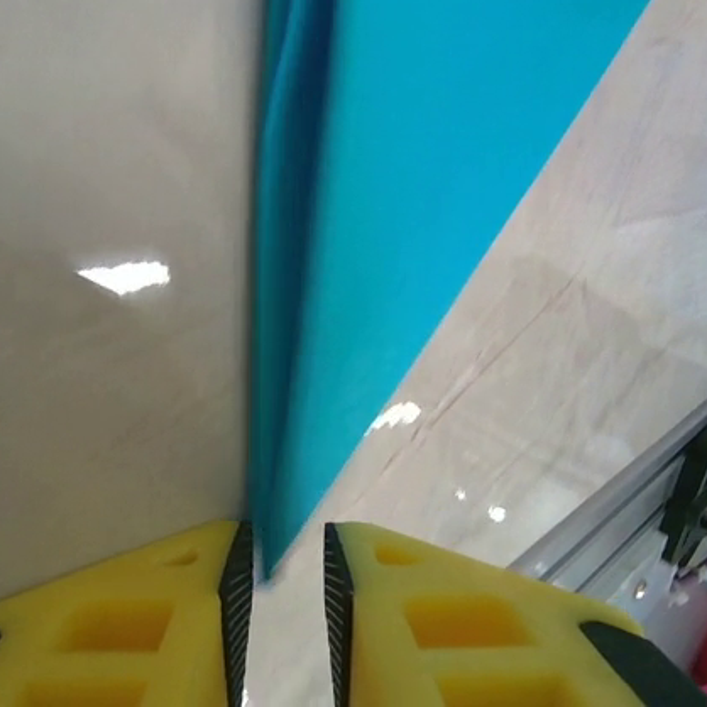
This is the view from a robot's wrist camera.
(1) by how far is the teal paper at (445,29) above or below the gripper axis in the wrist cam image
(in millimetres) Digits only. Positive means down.
Solution: -67
(2) The teal paper at (445,29): how far in front of the fingers, along the direction the hand points in millimetres? Digits only.
Solution: 22
(3) Please say whether the teal paper at (445,29) lies to the right of the robot's hand. (Y/N)
Solution: Y
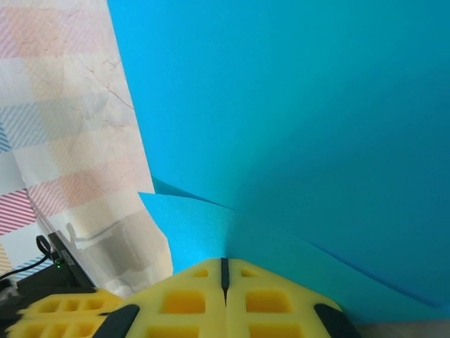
(4) by how far is the teal paper at (297,115) above or below the gripper axis in the wrist cam image
(in millimetres) Digits only. Count down as positive.
Solution: -58
(5) Please say whether the teal paper at (297,115) lies to the right of the robot's hand. (Y/N)
Solution: Y
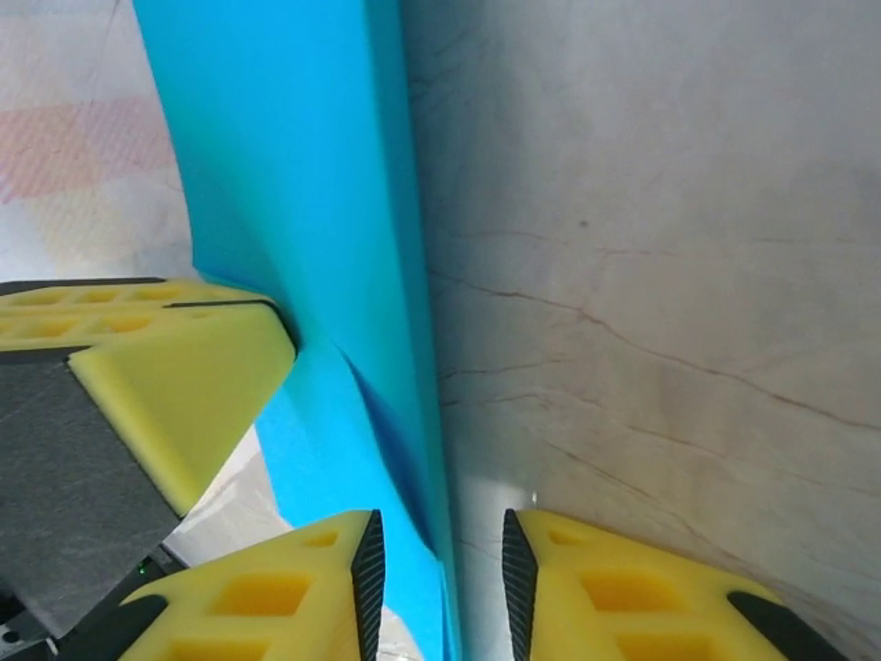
(6) by how far is the teal sheet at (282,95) above or below the gripper axis in the wrist cam image
(in millimetres) Digits only. Count down as positive.
Solution: -68
(7) Please say whether the teal sheet lies to the right of the robot's hand. (Y/N)
Solution: N
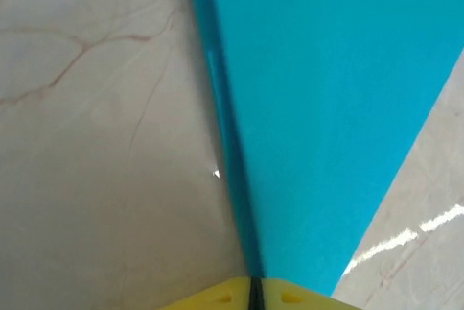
(8) by how far is the teal sheet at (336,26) above or below the gripper axis in the wrist cam image
(in millimetres) Digits only. Use signs: + is down.
Solution: -60
(9) Please say whether the teal sheet lies to the right of the robot's hand. (Y/N)
Solution: Y
